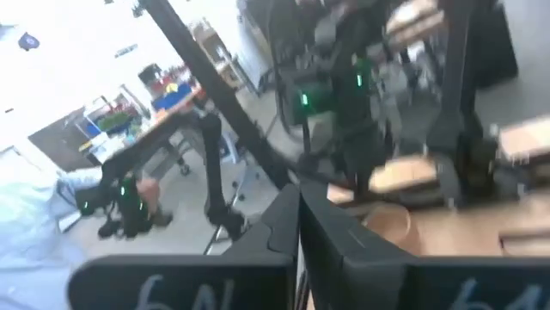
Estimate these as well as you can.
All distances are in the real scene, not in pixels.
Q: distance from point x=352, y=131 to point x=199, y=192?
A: 374cm
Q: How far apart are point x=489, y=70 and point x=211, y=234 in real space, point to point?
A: 277cm
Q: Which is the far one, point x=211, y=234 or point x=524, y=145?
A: Point x=211, y=234
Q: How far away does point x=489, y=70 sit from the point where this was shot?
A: 200cm
